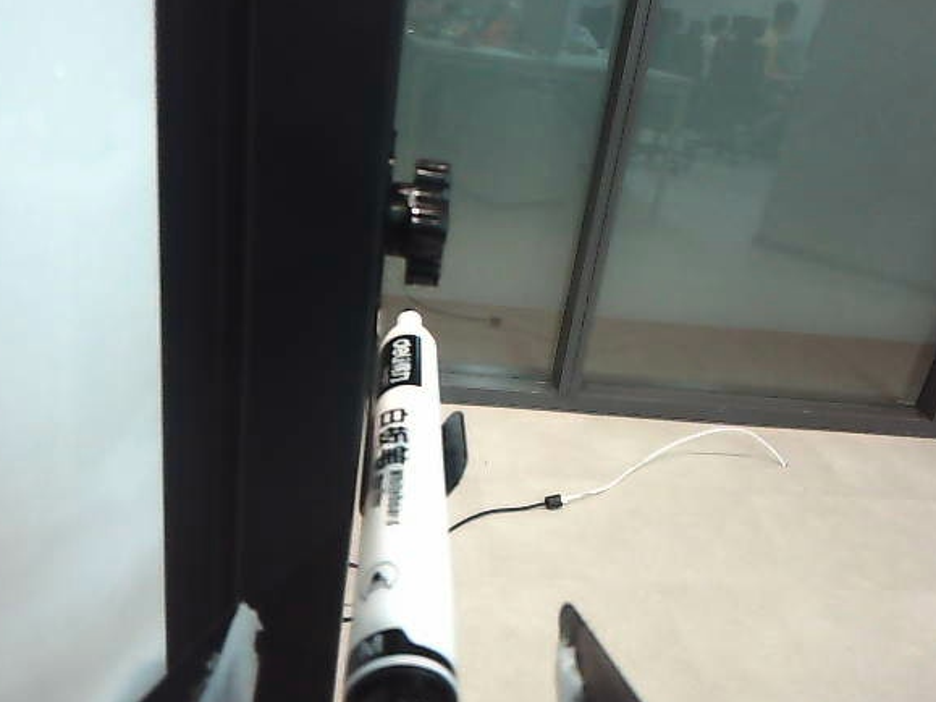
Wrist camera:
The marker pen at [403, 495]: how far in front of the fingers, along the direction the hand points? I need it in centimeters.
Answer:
~3 centimeters.
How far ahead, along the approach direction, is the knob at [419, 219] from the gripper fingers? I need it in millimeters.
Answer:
~48 millimeters.
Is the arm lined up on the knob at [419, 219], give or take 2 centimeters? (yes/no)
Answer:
No.
